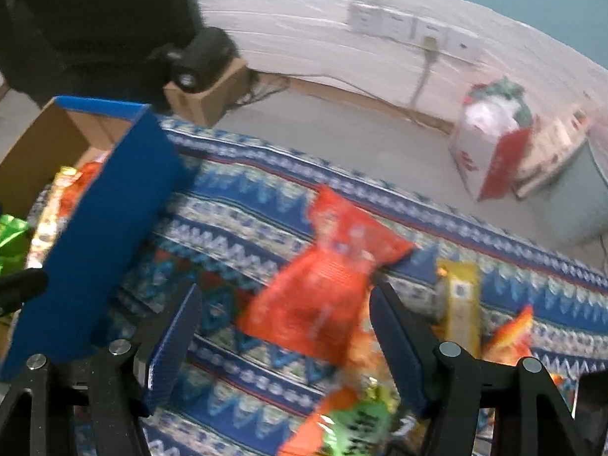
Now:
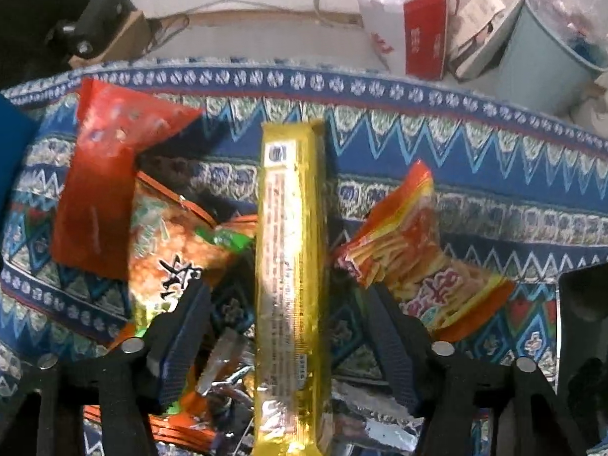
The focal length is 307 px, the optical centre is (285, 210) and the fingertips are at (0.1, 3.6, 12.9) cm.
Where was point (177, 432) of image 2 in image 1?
out of view
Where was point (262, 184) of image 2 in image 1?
[448, 309]
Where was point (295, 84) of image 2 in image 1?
[462, 232]
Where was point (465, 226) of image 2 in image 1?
[535, 342]
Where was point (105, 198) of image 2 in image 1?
[343, 301]
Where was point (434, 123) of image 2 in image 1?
[533, 275]
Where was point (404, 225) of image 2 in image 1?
[516, 342]
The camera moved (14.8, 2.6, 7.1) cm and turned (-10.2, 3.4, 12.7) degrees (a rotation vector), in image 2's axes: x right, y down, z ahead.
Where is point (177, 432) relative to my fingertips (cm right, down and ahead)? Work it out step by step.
Match in image 1: out of view, so can't triangulate
Depth ≈ 14.0 cm
Right of the camera ≈ -6.5 cm
Down from the camera ≈ 13.3 cm
Offset = (right, down, depth) − fingertips = (-6.5, 13.3, 14.0) − (0.1, 3.6, 12.9) = (-6.6, 9.7, 1.1) cm
Would the fingertips close on that exact spot? no
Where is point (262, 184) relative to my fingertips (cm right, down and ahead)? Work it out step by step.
Match in image 1: (448, 309)
Lens distortion: too large to triangulate
Depth ≈ 16.6 cm
Right of the camera = (x − centre x) × depth / focal length = (262 − 285) × 16.6 / 307 = -1.2 cm
Down from the camera = (y − centre y) × depth / focal length = (184 − 210) × 16.6 / 307 = -1.4 cm
Offset = (right, down, depth) − fingertips = (-1.2, -1.4, 16.6) − (0.1, 3.6, 12.9) = (-1.3, -5.0, 3.7) cm
Would the fingertips close on that exact spot? no
